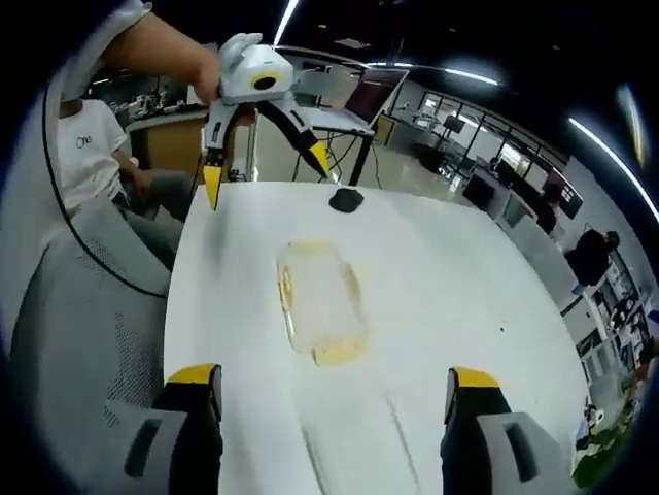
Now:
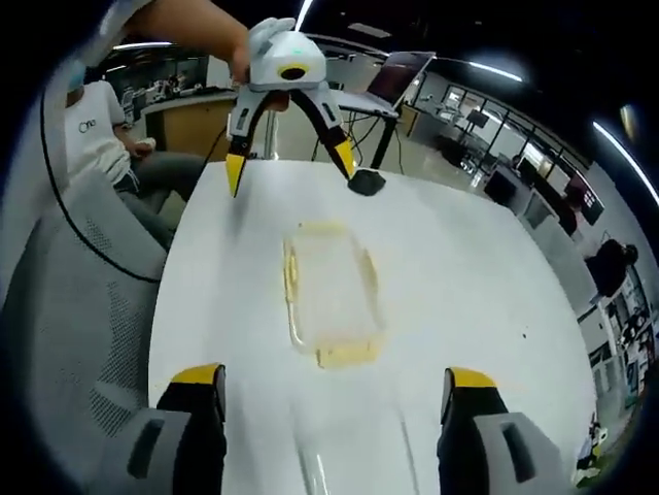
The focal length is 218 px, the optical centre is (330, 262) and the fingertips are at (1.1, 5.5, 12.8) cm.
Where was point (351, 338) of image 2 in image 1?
[341, 339]
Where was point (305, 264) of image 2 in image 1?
[297, 277]
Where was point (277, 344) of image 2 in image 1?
[277, 347]
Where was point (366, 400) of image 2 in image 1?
[358, 392]
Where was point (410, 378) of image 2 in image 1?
[397, 373]
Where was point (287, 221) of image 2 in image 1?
[275, 240]
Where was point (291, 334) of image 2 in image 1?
[290, 337]
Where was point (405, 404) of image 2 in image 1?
[394, 395]
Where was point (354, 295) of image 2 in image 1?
[341, 303]
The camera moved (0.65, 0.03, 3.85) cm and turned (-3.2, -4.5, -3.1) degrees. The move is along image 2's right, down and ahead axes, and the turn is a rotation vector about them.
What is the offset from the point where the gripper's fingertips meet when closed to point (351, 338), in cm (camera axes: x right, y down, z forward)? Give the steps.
In image 1: (341, 339)
Lens distortion: small
Corrected for the turn = (341, 339) rotated by (3.2, 4.5, 3.1) degrees = (354, 327)
Disparity in y = 327 − 338 = -11 px
Pixels from centre = 327 − 262 = 65 px
Depth = (focal length × move down − pixels from centre × move ahead) ÷ disparity = (218 × 0.03 − 65 × 3.85) ÷ (-11) = (6.54 − 250.25) ÷ (-11) = -243.71 ÷ (-11) = 22.2 cm
Right of the camera ≈ 2.2 cm
Down from the camera ≈ 8.0 cm
From the fingertips = (right, down, depth) − fingertips = (2.2, 8.0, 22.2) − (1.1, 5.5, 12.8) = (1.1, 2.5, 9.4) cm
Between the fingers? no
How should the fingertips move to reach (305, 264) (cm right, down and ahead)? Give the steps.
In image 1: (297, 277)
Lens distortion: small
Corrected for the turn = (297, 277) rotated by (3.2, 4.5, 3.1) degrees = (314, 263)
Disparity in x = 314 − 305 = 9 px, too small to triangulate
Estimated depth ≈ 28.1 cm
Right of the camera = (x − centre x) × depth ÷ focal length = (305 − 330) × 28.1 ÷ 218 = -3.2 cm
Down from the camera = (y − centre y) × depth ÷ focal length = (264 − 262) × 28.1 ÷ 218 = 0.3 cm
From the fingertips = (right, down, depth) − fingertips = (-3.2, 0.3, 28.1) − (1.1, 5.5, 12.8) = (-4.3, -5.2, 15.3) cm
Between the fingers? no
